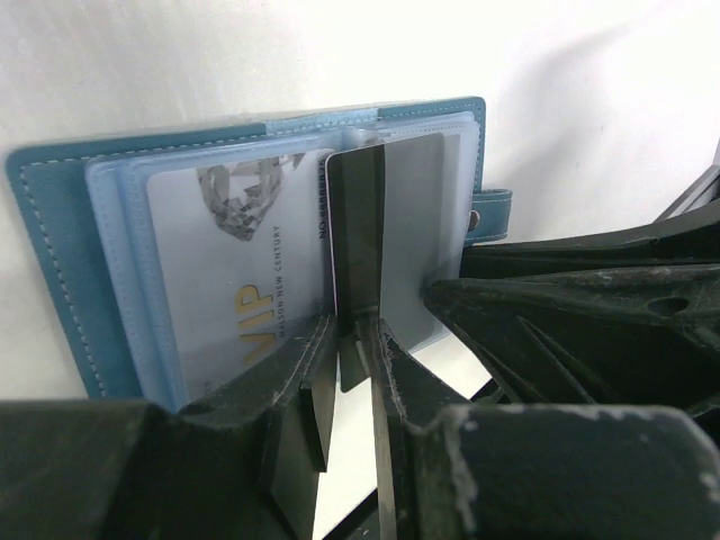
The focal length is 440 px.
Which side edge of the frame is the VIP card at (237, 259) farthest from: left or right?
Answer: Right.
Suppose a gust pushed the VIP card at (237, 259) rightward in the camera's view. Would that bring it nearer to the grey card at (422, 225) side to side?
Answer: Yes.
